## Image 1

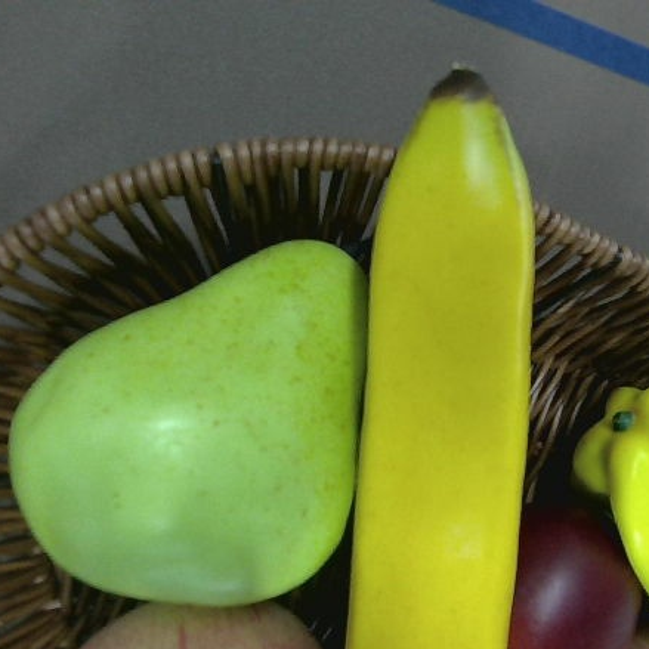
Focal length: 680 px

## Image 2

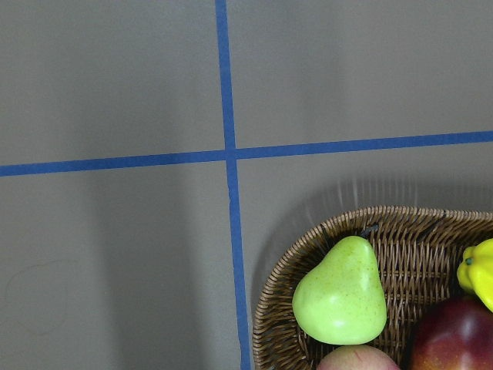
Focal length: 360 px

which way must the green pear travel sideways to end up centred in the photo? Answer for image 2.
left
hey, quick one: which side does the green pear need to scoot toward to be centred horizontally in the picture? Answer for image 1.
right
